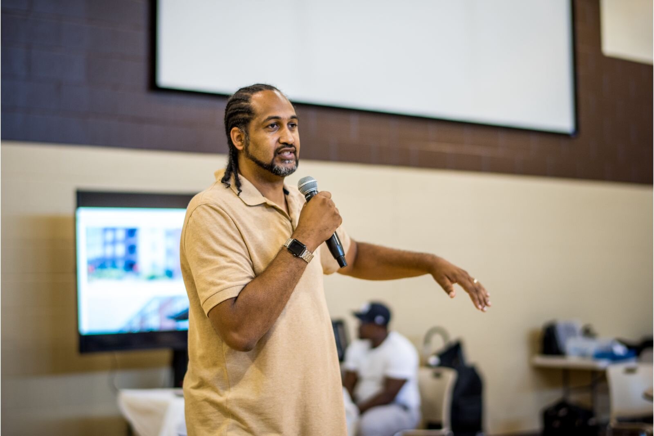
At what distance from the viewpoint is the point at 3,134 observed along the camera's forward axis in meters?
3.84

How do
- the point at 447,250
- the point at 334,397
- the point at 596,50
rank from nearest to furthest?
the point at 334,397, the point at 447,250, the point at 596,50

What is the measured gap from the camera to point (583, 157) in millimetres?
6203

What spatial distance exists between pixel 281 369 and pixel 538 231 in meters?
4.79

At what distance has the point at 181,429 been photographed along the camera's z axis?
301 centimetres

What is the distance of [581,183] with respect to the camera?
614cm

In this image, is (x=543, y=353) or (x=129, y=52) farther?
(x=543, y=353)

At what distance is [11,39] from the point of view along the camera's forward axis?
389cm

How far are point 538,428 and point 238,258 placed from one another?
4911 mm

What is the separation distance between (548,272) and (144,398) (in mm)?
3893

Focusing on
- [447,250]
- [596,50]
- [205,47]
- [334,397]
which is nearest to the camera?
[334,397]

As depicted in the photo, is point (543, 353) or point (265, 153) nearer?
point (265, 153)

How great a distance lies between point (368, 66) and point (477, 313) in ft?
7.23

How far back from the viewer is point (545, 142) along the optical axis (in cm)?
597

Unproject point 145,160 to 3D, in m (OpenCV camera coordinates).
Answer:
(-1.17, -0.37, 4.21)

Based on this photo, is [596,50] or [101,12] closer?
[101,12]

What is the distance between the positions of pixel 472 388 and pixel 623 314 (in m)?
2.56

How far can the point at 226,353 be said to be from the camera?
148 cm

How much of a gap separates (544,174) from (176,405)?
4187mm

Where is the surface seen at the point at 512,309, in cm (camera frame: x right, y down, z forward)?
(159, 79, 562)

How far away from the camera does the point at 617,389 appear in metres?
4.26

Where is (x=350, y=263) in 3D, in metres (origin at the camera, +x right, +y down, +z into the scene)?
(0.07, 0.14, 1.99)

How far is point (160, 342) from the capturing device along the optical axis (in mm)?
3754
